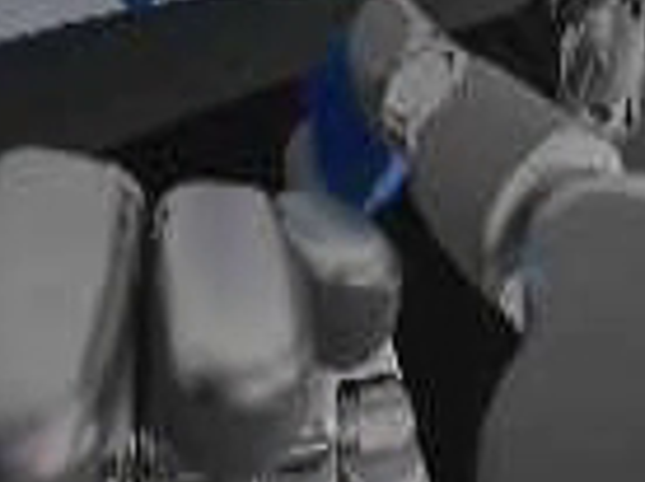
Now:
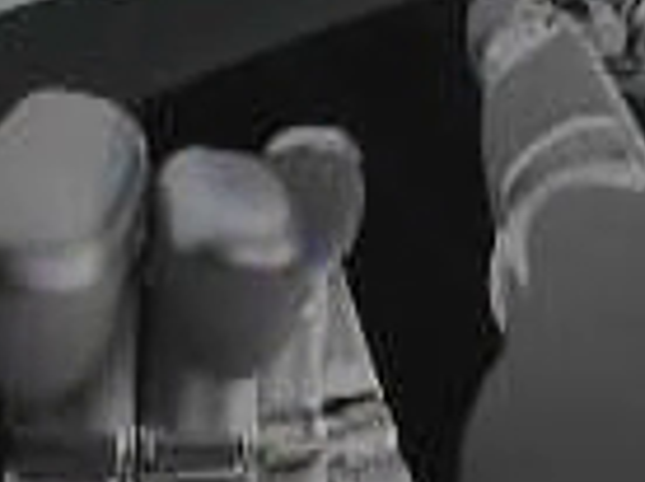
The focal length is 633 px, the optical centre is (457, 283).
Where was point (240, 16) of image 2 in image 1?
[164, 77]
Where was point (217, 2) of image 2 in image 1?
[131, 63]
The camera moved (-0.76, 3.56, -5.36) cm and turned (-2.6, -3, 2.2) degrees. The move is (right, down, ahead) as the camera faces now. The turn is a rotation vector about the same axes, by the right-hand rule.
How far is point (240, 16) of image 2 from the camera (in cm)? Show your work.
Match in image 1: (164, 77)
Lens distortion: too large to triangulate
Estimated depth ≈ 35.0 cm
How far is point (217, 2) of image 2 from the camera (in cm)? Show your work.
Match in image 1: (131, 63)
Lens distortion: too large to triangulate
Estimated depth ≈ 31.5 cm
